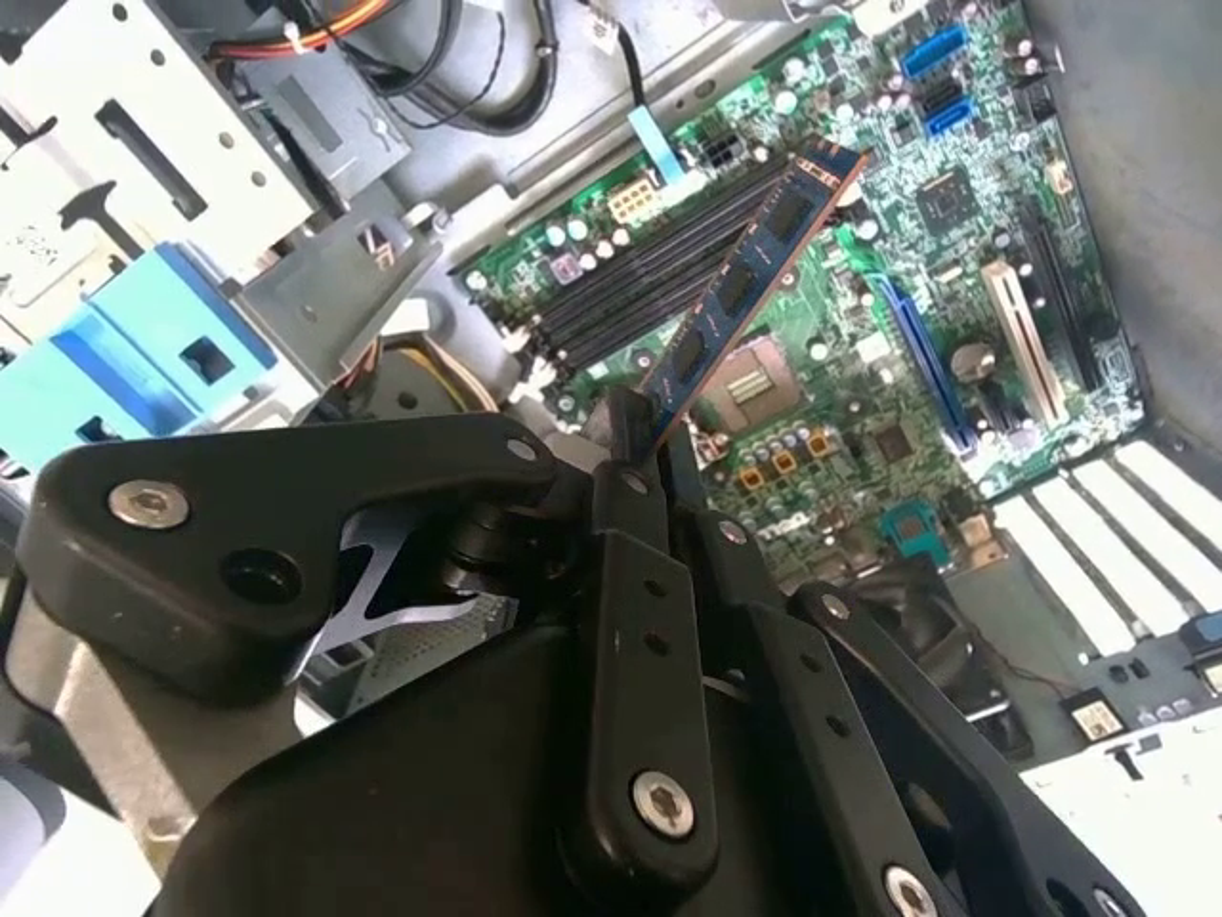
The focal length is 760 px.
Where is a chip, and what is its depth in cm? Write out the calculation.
Pixel: (948, 205)
Opposite edges: (935, 178), (959, 225)
Size in the image = √((959 − 935)² + (225 − 178)²) = 53 px
Real size ≈ 2.3 cm
Depth = focal length × real size / size in the image = 760 × 2.3 / 53 = 33.0 cm
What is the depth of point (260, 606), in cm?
6.7
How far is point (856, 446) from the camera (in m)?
0.37
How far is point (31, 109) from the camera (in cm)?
17.3
